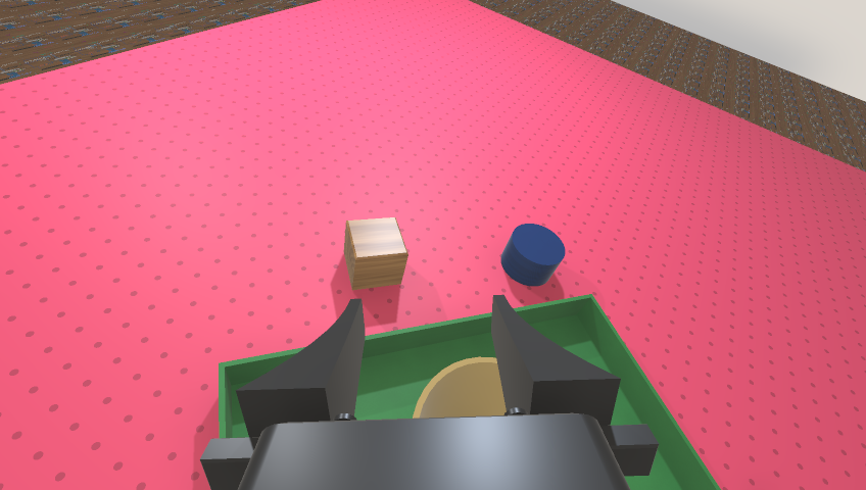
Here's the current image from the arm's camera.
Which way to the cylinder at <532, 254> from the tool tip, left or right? Right.
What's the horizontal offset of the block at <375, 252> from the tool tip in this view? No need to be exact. Left 4 centimeters.
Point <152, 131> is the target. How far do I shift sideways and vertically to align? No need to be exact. Left 26 centimeters / up 1 centimeter.
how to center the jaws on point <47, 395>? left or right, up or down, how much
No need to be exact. Left 22 centimeters / down 10 centimeters.
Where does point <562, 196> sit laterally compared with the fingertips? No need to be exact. Right 16 centimeters.
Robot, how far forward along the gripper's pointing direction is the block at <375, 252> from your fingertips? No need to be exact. 16 centimeters.
